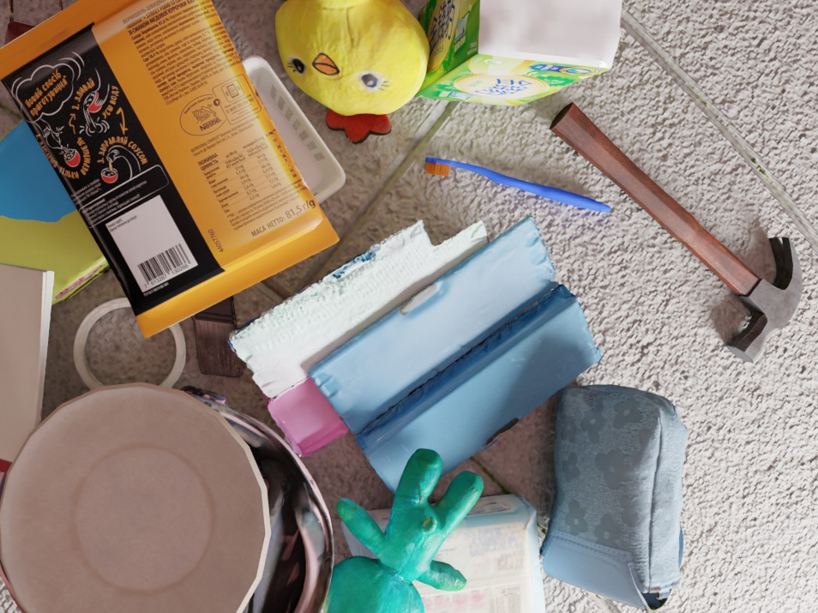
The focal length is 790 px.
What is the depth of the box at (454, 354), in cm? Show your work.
Endpoints: (358, 446), (574, 295)
Actual span ≈ 22.7 cm
Span in pixels = √((574 - 358)² + (446 - 295)²) = 264 px
Depth = focal length · actual span / span in pixels = 790 · 22.7 / 264 = 67.9 cm
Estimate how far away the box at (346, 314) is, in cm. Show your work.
Endpoints: (252, 378), (487, 233)
Actual span ≈ 23.1 cm
Span in pixels = √((487 - 252)² + (378 - 233)²) = 276 px
Depth = focal length · actual span / span in pixels = 790 · 23.1 / 276 = 66.1 cm
